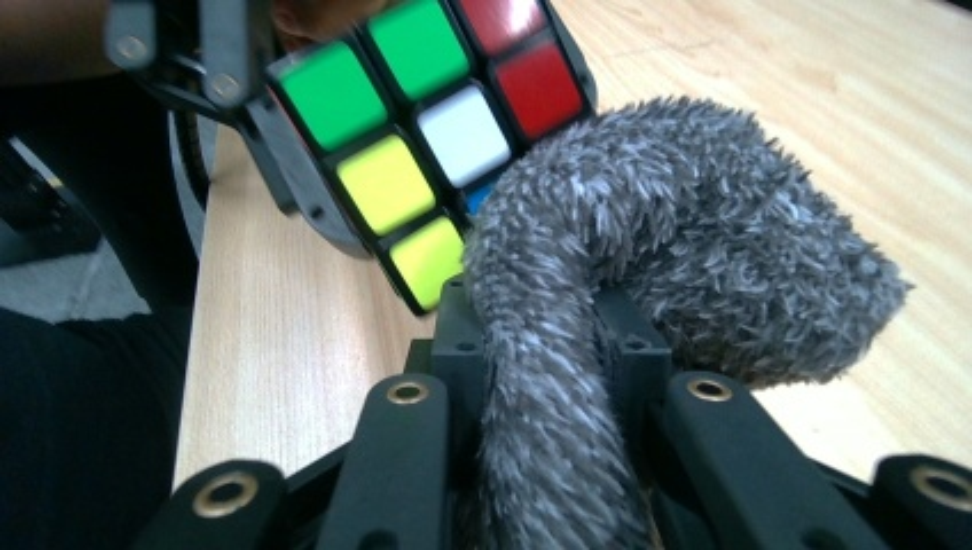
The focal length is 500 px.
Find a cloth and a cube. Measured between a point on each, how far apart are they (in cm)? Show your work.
Cloth: pixel (691, 255), depth: about 7.9 cm
Cube: pixel (439, 138), depth: about 12.5 cm
Offset in the image plane: about 5.4 cm
Depth offset = 12.5 - 7.9 = 4.6 cm
Distance = sqrt(offset in the image plane^2 + depth offset^2) = sqrt(5.4^2 + 4.6^2) = 7.1 cm
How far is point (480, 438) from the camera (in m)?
0.07
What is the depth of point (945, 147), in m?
0.30
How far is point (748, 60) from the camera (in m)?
0.37
